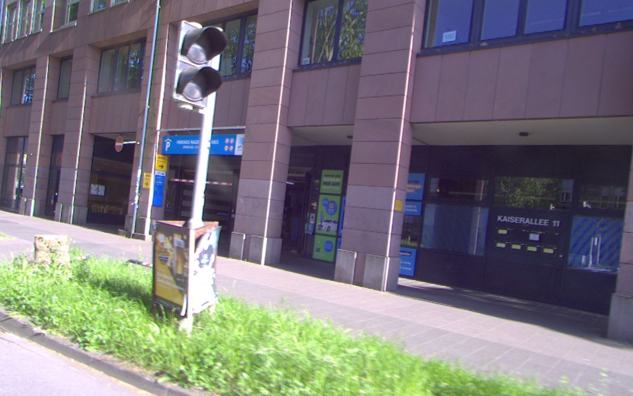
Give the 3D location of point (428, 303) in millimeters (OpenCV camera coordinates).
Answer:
(2315, 2094, 9478)

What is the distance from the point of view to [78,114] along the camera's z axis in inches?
779

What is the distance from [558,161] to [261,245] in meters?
7.73

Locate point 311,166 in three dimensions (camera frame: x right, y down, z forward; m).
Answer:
(-0.17, -1.01, 15.75)

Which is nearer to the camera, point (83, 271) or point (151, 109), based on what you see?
point (83, 271)

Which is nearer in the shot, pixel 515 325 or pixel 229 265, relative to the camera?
pixel 515 325

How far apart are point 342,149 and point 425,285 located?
506 centimetres

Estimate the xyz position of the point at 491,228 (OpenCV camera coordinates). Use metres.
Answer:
(4.52, 0.76, 11.91)

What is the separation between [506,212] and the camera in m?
11.7

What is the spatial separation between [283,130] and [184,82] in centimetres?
847

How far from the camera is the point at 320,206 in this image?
15320mm

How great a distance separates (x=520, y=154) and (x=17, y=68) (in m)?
25.3

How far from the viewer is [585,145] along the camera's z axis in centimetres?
1080

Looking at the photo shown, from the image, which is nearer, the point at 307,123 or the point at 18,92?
the point at 307,123

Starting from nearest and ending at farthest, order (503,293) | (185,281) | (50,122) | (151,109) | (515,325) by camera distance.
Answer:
(185,281) < (515,325) < (503,293) < (151,109) < (50,122)

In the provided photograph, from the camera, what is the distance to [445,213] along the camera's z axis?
1277cm

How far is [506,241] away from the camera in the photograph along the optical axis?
11662 mm

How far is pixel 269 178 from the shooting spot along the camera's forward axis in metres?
12.8

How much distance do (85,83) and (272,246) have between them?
40.8ft

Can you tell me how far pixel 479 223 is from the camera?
12182 mm

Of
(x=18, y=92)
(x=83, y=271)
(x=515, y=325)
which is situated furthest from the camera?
(x=18, y=92)

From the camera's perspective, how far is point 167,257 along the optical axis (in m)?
4.80

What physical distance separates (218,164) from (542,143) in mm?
12002
